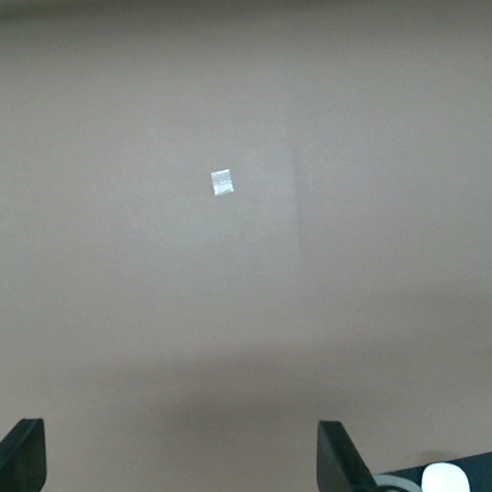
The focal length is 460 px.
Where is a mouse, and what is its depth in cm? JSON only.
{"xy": [444, 486], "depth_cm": 56.4}
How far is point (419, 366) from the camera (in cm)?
58.5
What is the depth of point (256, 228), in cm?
58.9
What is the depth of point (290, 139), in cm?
58.1
